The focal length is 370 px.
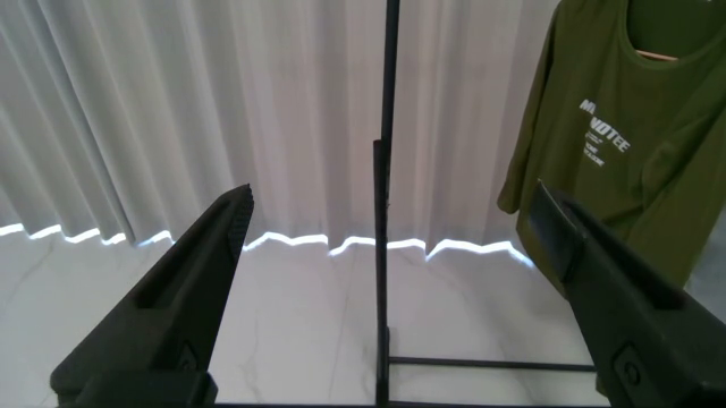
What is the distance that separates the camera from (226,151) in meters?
1.435

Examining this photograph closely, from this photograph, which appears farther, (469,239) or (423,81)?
(469,239)

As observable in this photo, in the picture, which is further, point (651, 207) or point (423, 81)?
point (423, 81)

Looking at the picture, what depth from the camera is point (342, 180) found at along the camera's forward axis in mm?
1533

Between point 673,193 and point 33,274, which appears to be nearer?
point 673,193

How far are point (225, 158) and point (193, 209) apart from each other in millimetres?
315

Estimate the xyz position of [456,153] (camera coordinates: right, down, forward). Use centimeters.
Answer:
(37.0, -20.5, 142.3)

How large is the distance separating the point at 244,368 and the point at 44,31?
1270 mm

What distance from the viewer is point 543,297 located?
53.11 inches

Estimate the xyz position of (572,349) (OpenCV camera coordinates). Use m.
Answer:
(0.671, 0.455, 1.159)

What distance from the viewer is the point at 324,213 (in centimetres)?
156.8

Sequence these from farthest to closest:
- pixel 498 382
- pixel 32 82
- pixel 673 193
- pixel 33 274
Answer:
1. pixel 33 274
2. pixel 32 82
3. pixel 498 382
4. pixel 673 193

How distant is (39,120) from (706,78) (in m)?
1.948

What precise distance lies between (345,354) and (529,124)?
856 mm

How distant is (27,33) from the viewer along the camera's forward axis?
120.5 centimetres

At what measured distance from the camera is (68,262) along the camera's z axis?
1.572m

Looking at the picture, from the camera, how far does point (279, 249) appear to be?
158.8 cm

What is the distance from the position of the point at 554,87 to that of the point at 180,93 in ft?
3.922

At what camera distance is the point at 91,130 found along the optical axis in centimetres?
137.8

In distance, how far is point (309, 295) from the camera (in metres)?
1.391

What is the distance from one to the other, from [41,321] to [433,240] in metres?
1.527

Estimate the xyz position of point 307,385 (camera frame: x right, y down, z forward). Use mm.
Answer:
(-156, 530, 1081)

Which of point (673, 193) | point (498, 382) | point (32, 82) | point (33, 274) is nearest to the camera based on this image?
point (673, 193)
